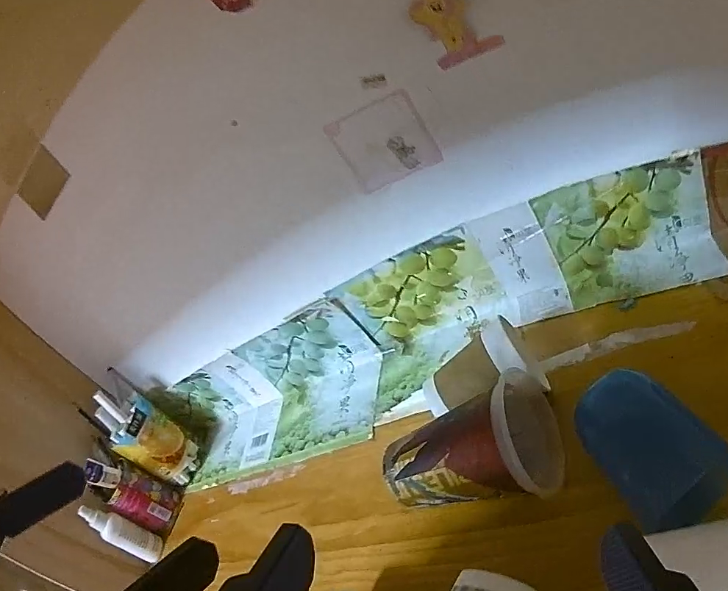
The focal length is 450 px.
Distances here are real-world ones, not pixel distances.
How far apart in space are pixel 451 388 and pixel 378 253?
149mm

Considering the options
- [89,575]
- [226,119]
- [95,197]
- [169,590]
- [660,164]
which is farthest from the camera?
[89,575]

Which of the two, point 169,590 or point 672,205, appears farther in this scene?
point 672,205

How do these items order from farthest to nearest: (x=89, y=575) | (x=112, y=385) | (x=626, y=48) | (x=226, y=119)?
(x=112, y=385), (x=89, y=575), (x=226, y=119), (x=626, y=48)

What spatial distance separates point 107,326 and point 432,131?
0.45 meters

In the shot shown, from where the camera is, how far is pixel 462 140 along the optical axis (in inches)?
13.26

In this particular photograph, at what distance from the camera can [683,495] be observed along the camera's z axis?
167 mm

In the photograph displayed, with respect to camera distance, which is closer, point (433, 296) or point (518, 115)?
point (518, 115)

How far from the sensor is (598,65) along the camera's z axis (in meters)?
0.27

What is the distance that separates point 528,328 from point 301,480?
271 mm

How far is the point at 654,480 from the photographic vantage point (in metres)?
0.19

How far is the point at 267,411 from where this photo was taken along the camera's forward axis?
56.2 centimetres

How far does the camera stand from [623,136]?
302mm

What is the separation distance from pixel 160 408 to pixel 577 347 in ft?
1.86

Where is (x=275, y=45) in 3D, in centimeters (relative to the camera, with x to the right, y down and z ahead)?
(-7.5, -19.3, 30.6)

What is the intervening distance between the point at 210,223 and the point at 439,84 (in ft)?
0.77

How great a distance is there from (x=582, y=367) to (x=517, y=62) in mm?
243

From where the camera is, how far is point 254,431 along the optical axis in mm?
552

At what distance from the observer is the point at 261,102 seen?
337 mm

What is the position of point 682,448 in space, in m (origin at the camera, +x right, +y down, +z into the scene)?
(0.164, 0.073, 0.184)

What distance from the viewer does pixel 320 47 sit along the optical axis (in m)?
0.30

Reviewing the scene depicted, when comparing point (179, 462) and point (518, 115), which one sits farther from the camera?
point (179, 462)

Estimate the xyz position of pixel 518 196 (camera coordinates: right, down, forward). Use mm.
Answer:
(122, -86, 356)
